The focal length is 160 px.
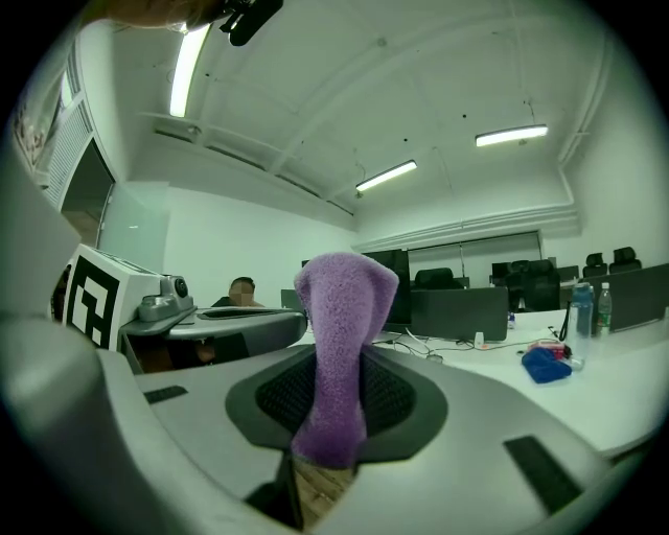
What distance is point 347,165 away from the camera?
2.984 meters

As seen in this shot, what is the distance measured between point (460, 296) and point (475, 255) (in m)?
3.235

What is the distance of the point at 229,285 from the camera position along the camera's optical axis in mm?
2147

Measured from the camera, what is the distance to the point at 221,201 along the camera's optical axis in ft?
7.114

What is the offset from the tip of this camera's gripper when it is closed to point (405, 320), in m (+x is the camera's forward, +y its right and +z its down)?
(0.570, 0.316, 0.189)

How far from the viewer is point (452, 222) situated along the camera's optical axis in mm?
2663

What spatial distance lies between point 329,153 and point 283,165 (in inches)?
41.43

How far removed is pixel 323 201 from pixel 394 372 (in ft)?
13.948

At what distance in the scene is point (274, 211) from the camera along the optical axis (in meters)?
2.883

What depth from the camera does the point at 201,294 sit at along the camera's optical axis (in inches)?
72.29

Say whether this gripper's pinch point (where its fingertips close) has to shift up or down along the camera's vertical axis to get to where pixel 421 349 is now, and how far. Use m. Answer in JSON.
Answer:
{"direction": "down", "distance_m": 0.312}

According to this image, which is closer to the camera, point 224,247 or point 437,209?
point 224,247

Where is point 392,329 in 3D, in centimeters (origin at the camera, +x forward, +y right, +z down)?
(86.8, 32.1, 36.4)

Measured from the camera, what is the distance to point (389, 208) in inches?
150.21

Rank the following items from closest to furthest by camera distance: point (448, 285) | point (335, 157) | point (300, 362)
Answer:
point (300, 362), point (448, 285), point (335, 157)

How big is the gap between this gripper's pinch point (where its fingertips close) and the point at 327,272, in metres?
0.050

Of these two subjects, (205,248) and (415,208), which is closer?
(205,248)

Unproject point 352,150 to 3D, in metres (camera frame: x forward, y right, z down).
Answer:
(2.580, 0.281, -2.209)

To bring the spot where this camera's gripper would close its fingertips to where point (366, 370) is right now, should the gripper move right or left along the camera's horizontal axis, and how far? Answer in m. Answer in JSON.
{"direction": "right", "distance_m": 0.025}

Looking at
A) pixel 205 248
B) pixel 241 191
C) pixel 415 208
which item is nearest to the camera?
pixel 205 248

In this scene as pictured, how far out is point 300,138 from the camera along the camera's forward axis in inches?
82.67

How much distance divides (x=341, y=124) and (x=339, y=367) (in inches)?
120.08

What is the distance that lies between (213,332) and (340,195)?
4495 millimetres

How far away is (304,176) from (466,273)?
4242 mm

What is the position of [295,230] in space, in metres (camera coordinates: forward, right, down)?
(3.172, -0.884, -0.779)

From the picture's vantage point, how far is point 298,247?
10.413ft

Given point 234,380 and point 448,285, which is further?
point 448,285
